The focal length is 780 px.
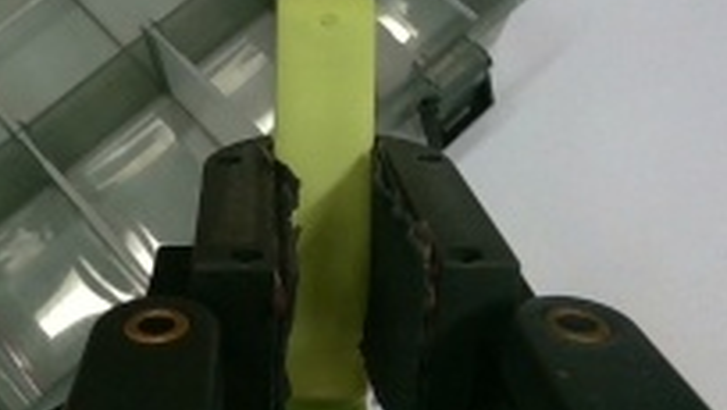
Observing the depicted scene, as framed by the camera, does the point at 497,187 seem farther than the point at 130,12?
Yes

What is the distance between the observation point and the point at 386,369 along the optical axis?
3.44 inches

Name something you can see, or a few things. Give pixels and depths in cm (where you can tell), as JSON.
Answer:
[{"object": "closed box", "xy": [83, 73]}, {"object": "green strip", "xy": [322, 126], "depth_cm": 8.8}]

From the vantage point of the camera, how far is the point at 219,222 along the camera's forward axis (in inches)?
3.14

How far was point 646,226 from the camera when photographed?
25.7cm

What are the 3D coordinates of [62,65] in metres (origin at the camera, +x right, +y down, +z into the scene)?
(-0.104, -0.048, 0.255)

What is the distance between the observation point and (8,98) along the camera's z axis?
0.817 feet

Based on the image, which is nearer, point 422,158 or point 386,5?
point 422,158

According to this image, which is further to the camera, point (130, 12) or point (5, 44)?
point (5, 44)

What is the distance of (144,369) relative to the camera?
0.063 m

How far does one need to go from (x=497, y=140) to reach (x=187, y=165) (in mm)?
101

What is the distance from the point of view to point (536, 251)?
0.251 m

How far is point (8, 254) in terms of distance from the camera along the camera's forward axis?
0.231m

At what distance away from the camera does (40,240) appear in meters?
0.233

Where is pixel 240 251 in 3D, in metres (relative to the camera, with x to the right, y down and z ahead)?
(-0.012, 0.005, 0.076)

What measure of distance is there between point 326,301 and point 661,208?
19.3 centimetres

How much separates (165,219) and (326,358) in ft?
0.514
